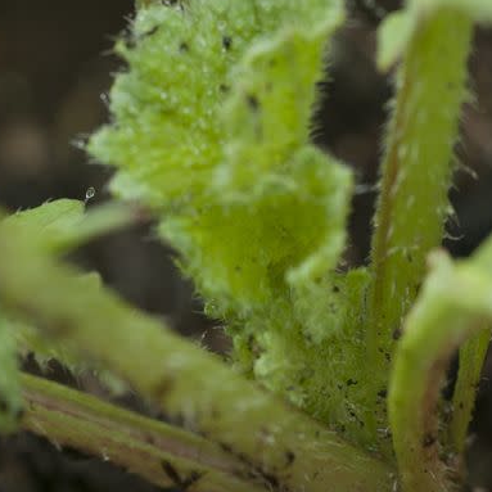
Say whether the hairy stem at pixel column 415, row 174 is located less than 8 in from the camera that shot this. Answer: Yep
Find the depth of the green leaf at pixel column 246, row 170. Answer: About 5.1 in
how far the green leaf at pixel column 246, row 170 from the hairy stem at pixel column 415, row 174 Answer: About 0.4 in
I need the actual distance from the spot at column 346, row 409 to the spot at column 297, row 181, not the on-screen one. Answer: About 0.6 in
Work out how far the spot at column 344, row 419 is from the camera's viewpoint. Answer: About 5.6 in
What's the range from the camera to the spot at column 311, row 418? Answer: About 5.6 in
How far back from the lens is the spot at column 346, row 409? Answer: About 5.6 in
